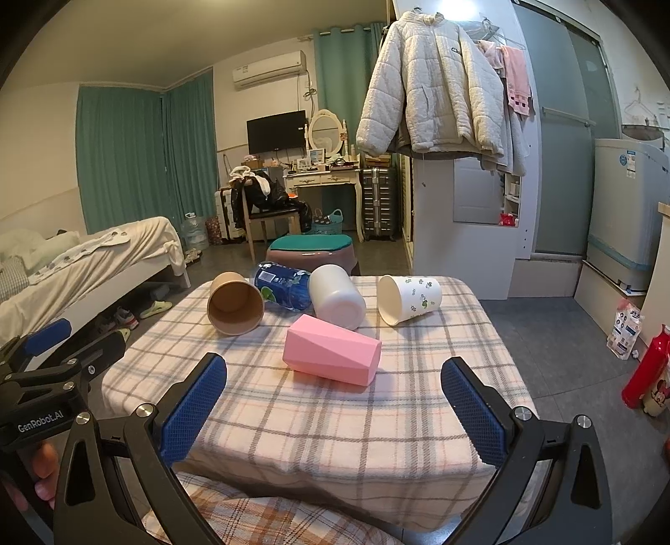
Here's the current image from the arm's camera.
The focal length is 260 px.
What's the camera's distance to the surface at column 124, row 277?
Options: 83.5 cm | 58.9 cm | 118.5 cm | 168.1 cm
118.5 cm
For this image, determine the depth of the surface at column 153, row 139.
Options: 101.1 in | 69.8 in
101.1 in
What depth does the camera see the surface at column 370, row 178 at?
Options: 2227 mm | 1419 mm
2227 mm
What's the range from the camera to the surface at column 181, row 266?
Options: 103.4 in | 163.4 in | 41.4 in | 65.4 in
65.4 in
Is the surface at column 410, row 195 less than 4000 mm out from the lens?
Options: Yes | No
Yes
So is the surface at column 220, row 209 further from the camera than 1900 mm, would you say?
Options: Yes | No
Yes
